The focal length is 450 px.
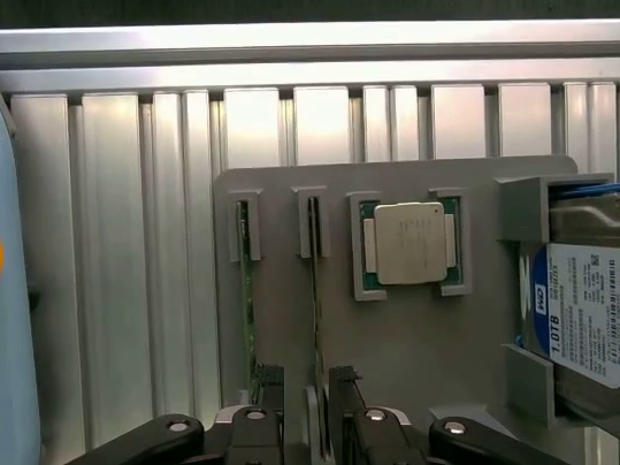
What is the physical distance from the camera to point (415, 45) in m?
0.27

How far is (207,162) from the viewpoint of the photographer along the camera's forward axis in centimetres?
25.6

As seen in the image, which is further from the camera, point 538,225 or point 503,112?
point 503,112

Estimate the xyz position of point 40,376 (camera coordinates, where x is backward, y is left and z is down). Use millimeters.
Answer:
(-248, 153, 82)

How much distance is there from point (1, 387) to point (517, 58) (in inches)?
13.25

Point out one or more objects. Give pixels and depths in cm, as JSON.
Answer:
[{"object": "ram", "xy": [315, 290], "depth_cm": 23.2}, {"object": "spare stick", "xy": [245, 302], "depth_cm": 23.0}]

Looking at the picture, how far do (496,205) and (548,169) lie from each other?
0.122 ft

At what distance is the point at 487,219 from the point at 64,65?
0.26 m

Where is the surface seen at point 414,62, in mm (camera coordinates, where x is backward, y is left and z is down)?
(-266, -60, -98)

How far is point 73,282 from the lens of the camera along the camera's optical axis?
9.80 inches

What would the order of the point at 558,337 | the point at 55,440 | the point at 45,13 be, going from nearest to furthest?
the point at 558,337, the point at 55,440, the point at 45,13

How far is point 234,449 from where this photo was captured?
0.09 m

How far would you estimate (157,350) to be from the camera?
0.26 metres

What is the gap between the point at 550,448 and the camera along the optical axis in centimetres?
26.9

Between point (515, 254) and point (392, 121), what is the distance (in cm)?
10.4

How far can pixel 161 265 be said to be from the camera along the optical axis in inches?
10.07

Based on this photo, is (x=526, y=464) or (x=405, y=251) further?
(x=405, y=251)

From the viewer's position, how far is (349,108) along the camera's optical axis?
10.39 inches
